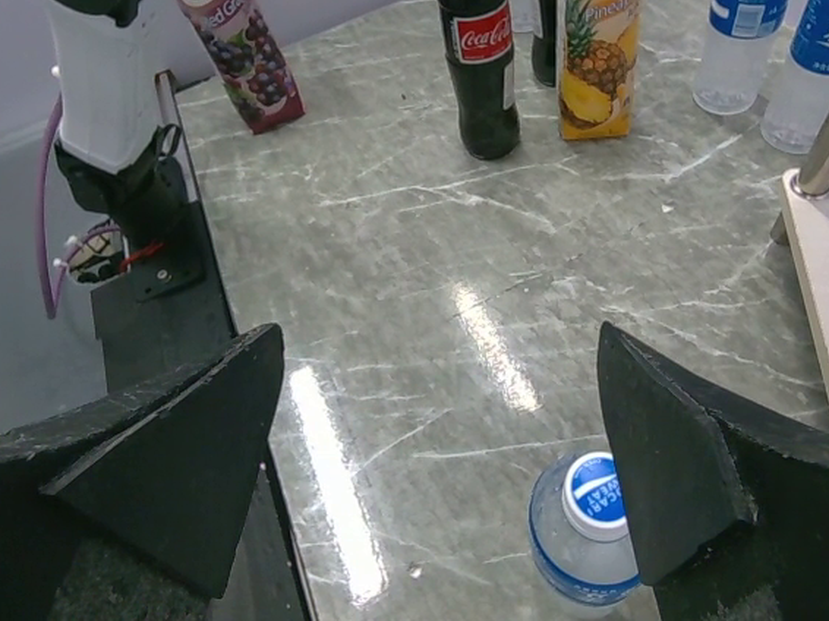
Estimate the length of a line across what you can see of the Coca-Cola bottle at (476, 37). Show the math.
Real size ≈ 5.7 cm
Edges: (446, 42), (510, 33)
Size in pixels = √((510 − 446)² + (42 − 33)²) = 65 px
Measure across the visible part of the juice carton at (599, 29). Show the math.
Real size ≈ 6.9 cm
Edges: (558, 29), (637, 29)
Size in pixels = 637 − 558 = 79 px
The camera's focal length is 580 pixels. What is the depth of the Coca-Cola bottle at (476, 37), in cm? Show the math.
Depth = focal length × real size ÷ size in pixels = 580 × 5.7 ÷ 65 = 50.9 cm
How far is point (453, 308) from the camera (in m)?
0.522
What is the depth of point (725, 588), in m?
0.075
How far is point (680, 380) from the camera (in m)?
0.103
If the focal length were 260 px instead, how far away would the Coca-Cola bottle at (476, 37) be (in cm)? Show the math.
Depth = focal length × real size ÷ size in pixels = 260 × 5.7 ÷ 65 = 22.8 cm
